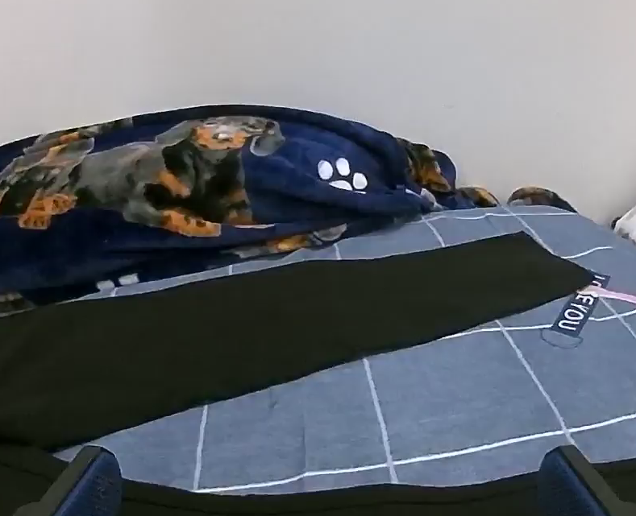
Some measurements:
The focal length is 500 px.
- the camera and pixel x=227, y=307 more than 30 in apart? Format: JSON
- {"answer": false}
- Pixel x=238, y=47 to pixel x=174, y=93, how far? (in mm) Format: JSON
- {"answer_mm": 105}
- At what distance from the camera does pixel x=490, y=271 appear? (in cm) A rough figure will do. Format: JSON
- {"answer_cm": 49}
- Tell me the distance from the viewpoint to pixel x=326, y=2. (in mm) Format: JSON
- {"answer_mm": 605}
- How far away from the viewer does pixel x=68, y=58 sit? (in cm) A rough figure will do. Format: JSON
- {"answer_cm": 59}
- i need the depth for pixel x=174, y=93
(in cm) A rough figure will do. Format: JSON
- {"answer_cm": 63}
